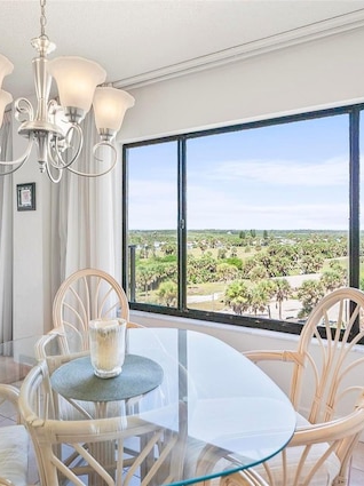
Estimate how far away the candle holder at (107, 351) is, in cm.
130.4
